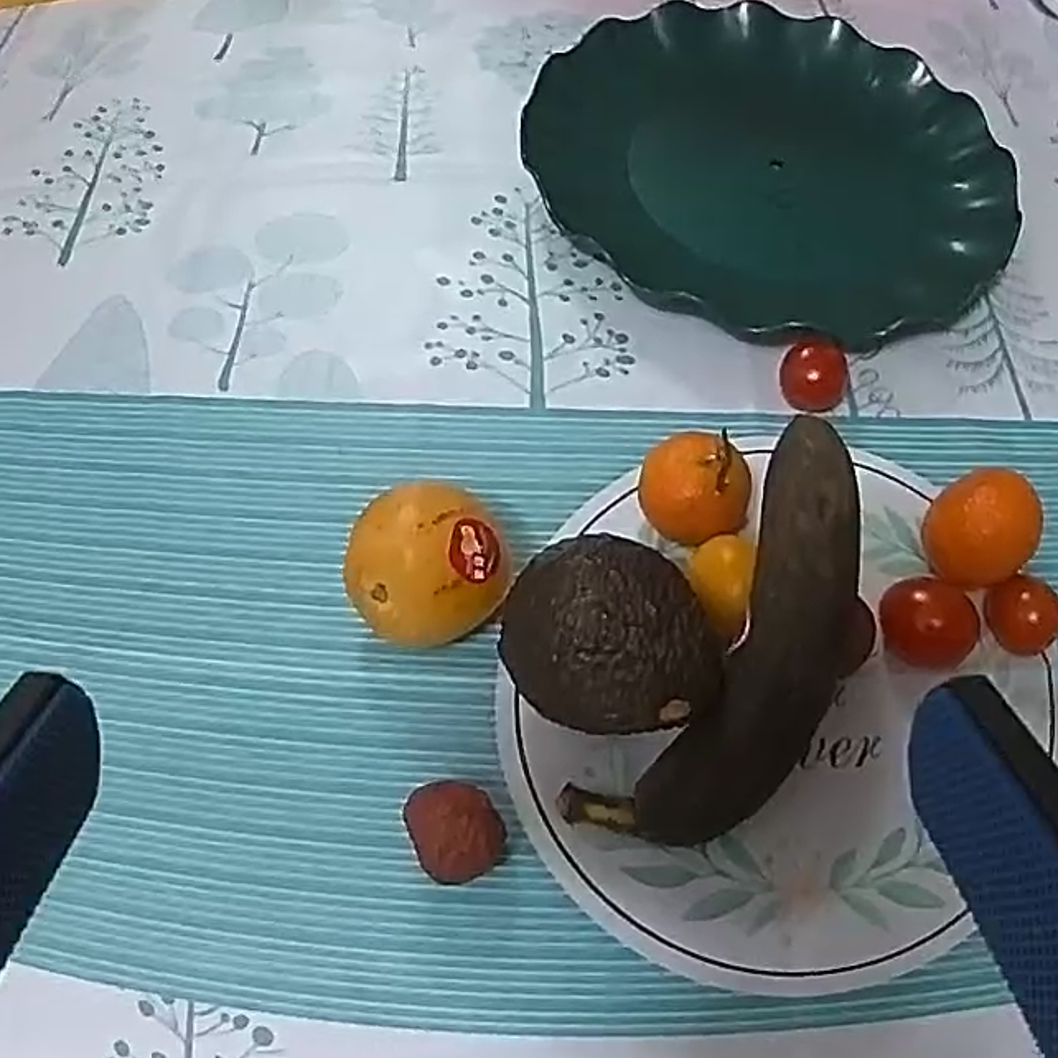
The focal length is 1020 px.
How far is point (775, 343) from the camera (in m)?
0.413
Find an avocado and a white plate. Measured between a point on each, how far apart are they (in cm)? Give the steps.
Avocado: at (607, 631), depth ≈ 28.0 cm
White plate: at (780, 895), depth ≈ 28.2 cm
Difference across the image ≈ 10.6 cm
Depth difference = 28.2 - 28.0 = 0.2 cm
Straight-line distance = √(difference across the image² + depth difference²) = √(10.6² + 0.2²) = 10.6 cm
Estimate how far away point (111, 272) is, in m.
0.447
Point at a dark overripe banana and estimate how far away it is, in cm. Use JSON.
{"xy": [772, 640], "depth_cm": 28.2}
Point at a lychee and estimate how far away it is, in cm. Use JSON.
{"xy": [454, 833], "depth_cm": 27.3}
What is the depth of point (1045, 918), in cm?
7.6
